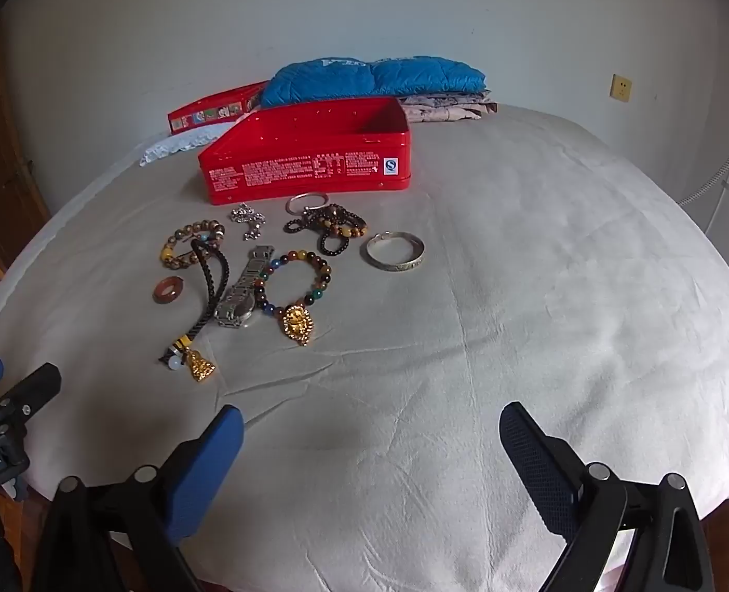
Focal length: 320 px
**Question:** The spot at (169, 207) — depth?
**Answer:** 38.0 centimetres

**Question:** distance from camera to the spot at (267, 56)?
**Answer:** 71.3 centimetres

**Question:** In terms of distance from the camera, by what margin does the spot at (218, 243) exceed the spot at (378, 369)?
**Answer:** 10.4 centimetres

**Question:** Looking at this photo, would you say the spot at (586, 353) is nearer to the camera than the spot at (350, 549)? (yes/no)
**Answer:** no

